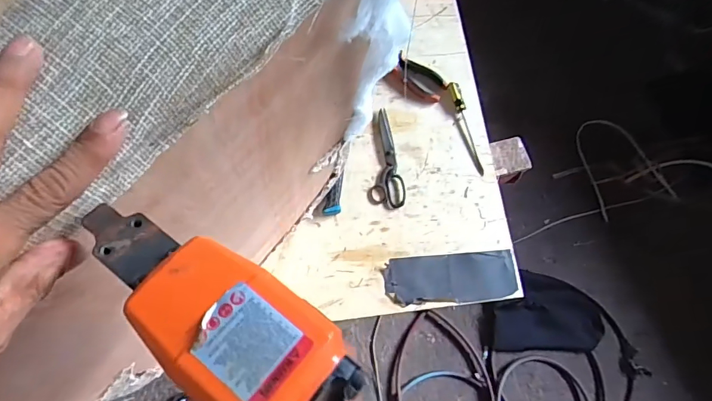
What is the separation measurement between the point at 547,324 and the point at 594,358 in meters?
0.138

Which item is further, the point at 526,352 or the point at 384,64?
the point at 526,352

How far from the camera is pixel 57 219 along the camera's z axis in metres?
0.232

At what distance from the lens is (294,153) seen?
1.625 ft

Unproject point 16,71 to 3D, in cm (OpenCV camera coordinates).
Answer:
(-16.6, -6.3, 21.9)

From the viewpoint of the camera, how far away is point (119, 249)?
233 millimetres

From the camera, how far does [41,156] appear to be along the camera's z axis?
0.746 feet

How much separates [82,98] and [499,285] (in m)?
0.682

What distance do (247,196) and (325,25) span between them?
19.8 cm

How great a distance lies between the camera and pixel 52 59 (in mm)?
234

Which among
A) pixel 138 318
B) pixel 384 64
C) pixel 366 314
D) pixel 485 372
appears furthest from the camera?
pixel 485 372

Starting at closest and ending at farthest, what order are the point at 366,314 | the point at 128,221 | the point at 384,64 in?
the point at 128,221
the point at 384,64
the point at 366,314

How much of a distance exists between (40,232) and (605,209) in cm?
140.4

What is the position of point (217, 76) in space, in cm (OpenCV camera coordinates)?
(-7.9, -7.1, 25.5)

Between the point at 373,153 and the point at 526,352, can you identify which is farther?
the point at 526,352

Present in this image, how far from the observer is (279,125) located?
40.2 centimetres

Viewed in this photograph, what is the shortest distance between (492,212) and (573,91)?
87.5cm

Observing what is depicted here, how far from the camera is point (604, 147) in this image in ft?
4.591

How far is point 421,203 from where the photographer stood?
2.638 feet

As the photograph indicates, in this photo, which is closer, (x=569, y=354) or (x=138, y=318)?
(x=138, y=318)

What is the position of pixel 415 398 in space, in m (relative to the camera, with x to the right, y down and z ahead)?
(0.152, 0.507, 1.145)

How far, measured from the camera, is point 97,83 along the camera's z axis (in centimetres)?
23.6

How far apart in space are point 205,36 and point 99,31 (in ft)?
0.181
